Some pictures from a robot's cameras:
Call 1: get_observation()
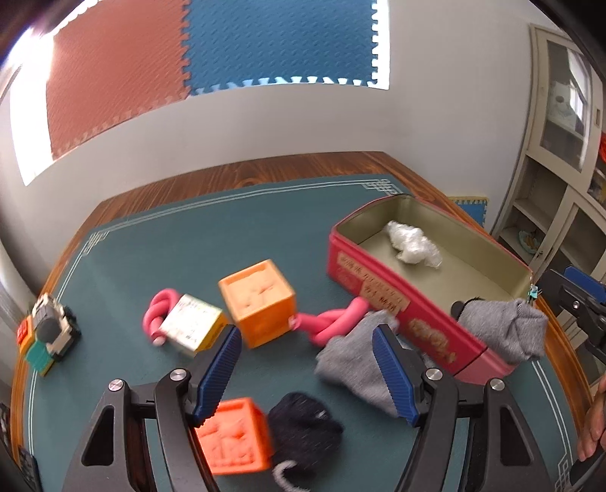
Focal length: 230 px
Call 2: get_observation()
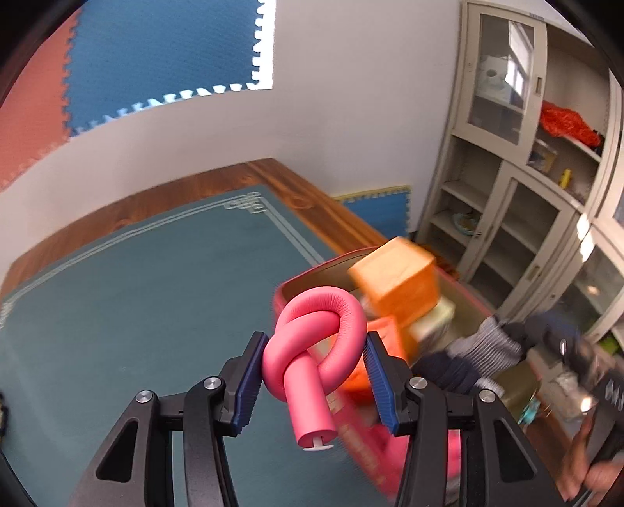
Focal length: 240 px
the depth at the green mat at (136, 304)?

24.7 cm.

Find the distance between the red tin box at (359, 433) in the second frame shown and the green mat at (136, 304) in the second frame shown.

29.2 cm.

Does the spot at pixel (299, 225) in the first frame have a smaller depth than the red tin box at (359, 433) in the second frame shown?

No.

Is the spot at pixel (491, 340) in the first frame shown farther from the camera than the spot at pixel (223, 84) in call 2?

No.

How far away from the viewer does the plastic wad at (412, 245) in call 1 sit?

27.2 cm.

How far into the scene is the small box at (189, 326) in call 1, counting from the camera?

18.3 cm.

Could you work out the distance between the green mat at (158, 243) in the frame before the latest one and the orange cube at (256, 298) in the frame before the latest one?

26.5 cm.

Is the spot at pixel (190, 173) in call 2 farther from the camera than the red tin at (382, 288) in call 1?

Yes.

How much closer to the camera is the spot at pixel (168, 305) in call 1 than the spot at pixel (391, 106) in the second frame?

49.6 cm.

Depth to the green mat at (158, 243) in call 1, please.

34.2 cm.

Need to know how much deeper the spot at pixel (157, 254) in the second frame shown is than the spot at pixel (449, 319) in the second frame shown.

10.7 cm.

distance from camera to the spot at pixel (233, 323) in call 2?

24.7 cm.

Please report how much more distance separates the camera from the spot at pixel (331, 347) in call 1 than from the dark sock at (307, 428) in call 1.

4.6 cm.

